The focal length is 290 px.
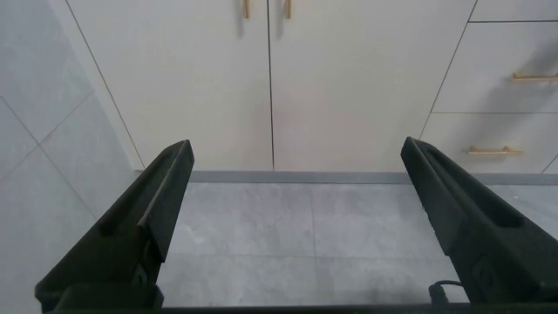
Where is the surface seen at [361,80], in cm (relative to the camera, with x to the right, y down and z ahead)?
(20.6, -19.8, 69.0)

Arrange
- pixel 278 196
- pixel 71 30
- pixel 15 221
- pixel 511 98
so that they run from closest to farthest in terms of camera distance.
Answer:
pixel 15 221, pixel 71 30, pixel 511 98, pixel 278 196

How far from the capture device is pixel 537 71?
2.207ft

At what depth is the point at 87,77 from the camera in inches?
26.64

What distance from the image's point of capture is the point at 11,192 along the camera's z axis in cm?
48.5

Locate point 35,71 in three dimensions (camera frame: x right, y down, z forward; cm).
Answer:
(-46.9, -17.3, 53.5)

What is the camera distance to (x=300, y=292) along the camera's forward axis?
75.0 centimetres

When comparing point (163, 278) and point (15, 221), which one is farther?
point (163, 278)

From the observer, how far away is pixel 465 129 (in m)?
0.794

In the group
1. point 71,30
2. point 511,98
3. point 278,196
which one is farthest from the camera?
point 278,196

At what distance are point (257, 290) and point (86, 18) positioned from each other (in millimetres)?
757

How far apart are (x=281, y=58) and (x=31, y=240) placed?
625 mm

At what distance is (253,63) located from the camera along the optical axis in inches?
26.01

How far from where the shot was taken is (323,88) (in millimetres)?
706

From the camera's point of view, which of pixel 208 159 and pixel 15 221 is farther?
pixel 208 159

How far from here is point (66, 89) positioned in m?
0.612

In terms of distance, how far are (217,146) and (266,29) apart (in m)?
0.376

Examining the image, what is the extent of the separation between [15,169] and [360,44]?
2.367 feet

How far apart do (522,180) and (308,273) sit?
0.830m

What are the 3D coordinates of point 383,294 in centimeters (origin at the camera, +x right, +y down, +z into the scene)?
(28.2, 35.6, 74.4)

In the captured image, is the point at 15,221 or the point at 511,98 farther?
the point at 511,98

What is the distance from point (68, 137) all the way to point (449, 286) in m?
1.039

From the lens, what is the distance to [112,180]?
2.580 ft
